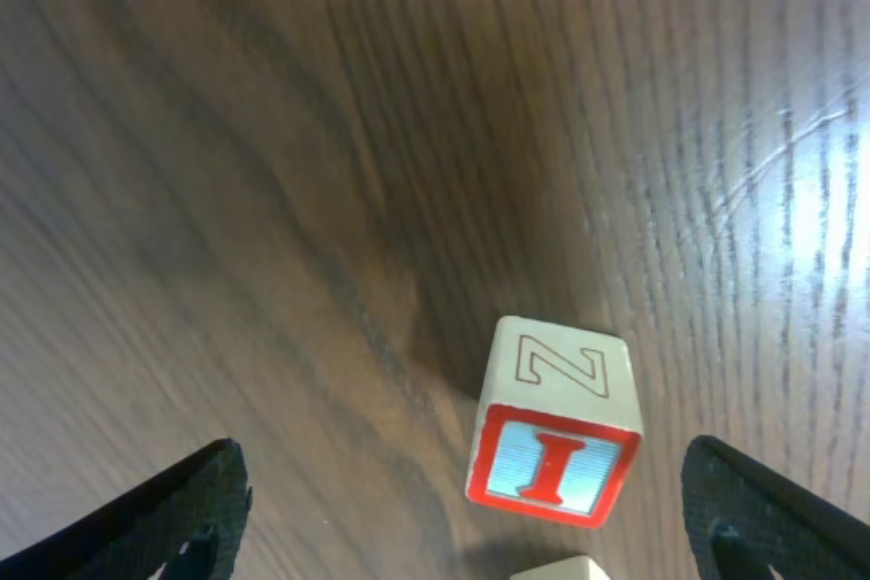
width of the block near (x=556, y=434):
30 mm
